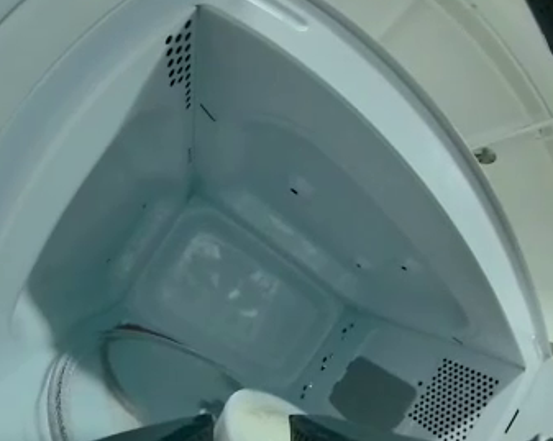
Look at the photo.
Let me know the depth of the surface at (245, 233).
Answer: About 32.2 cm
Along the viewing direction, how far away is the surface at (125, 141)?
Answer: About 10.3 cm
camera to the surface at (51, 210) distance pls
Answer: About 6.7 cm
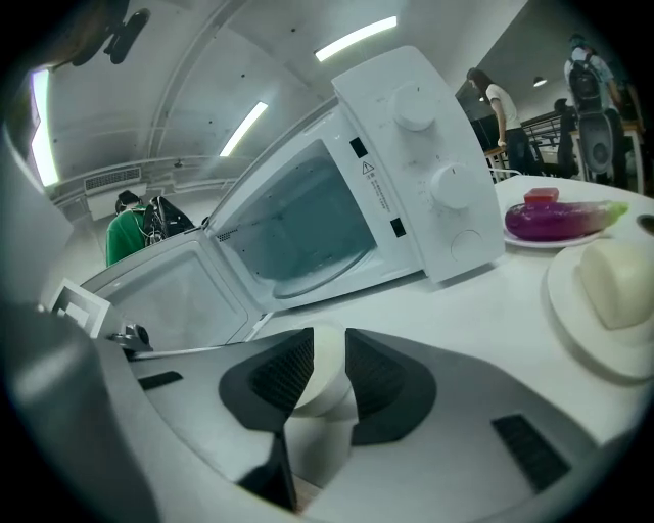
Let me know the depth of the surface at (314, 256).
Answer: About 44.0 cm
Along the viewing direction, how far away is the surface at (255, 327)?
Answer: About 30.2 cm
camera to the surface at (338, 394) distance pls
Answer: About 11.3 cm
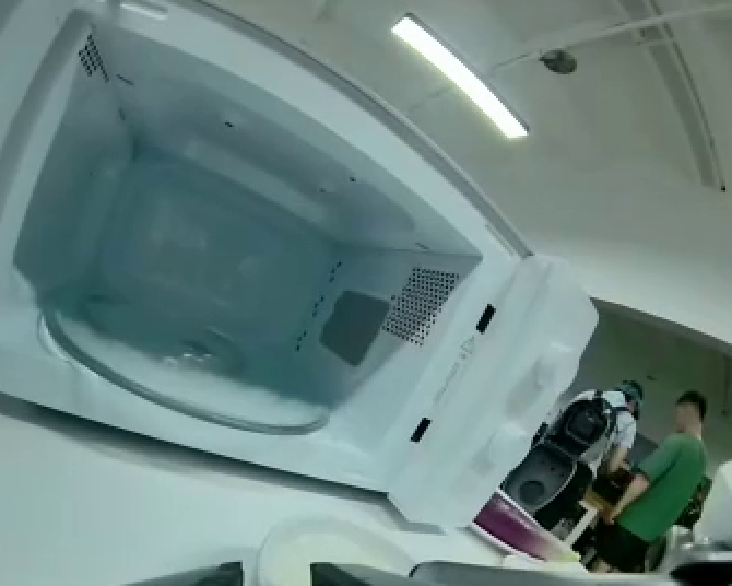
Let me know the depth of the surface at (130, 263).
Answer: About 34.0 cm
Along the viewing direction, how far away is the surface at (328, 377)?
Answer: About 33.7 cm
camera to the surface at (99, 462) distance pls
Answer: About 12.6 cm
